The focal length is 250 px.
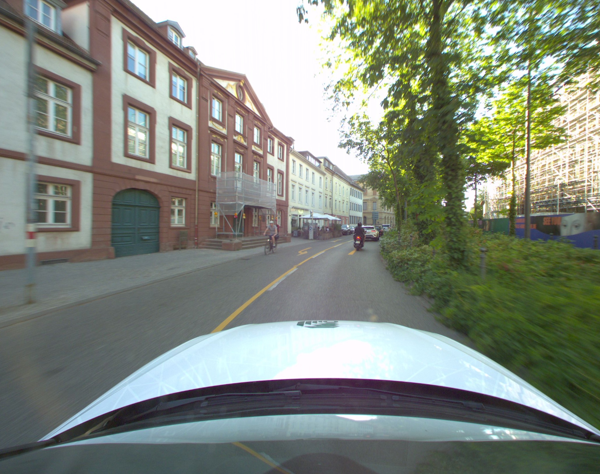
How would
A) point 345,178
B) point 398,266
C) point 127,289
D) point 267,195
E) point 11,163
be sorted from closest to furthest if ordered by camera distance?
point 127,289, point 398,266, point 11,163, point 267,195, point 345,178

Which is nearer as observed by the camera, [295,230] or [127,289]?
[127,289]

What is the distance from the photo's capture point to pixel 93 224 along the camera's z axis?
1087cm

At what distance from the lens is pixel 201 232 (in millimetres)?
16225

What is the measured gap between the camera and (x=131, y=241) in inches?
497

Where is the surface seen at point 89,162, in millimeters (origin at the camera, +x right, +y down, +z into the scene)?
(-8467, -2993, 10594)

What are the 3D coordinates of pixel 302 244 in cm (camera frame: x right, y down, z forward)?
(22, 59, 2173)

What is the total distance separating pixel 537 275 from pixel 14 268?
48.3ft

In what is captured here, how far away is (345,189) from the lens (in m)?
56.6

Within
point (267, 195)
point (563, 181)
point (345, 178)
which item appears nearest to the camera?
point (267, 195)

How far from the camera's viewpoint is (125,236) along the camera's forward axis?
12334 mm

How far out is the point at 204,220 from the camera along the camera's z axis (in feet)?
54.0

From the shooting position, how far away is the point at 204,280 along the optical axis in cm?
753

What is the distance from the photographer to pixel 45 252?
9.54 metres

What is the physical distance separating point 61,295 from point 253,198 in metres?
13.0

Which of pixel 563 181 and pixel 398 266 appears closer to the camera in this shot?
pixel 398 266

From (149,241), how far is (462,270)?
14.0 m

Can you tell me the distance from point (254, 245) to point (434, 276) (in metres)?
13.5

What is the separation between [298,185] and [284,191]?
4.55 metres

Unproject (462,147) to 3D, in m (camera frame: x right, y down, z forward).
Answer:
(3.15, -1.71, 4.65)

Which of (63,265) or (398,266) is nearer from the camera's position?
(398,266)

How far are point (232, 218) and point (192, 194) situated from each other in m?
3.90

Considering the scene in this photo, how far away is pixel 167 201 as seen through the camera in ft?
46.3
